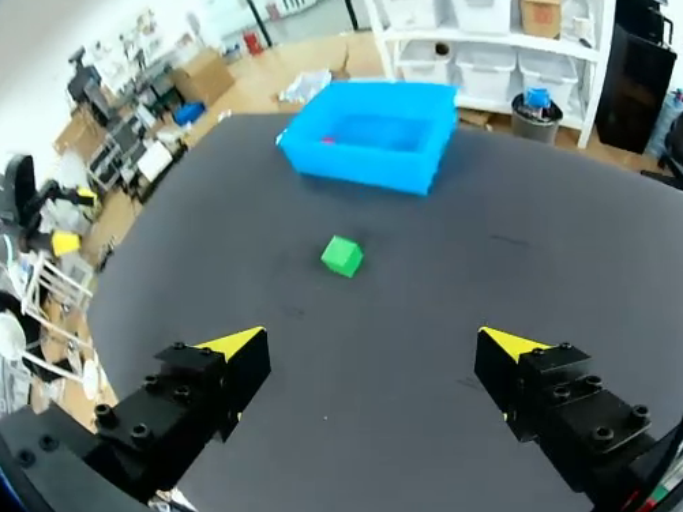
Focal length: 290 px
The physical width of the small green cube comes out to 40 mm.
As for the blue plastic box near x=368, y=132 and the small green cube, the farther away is the blue plastic box.
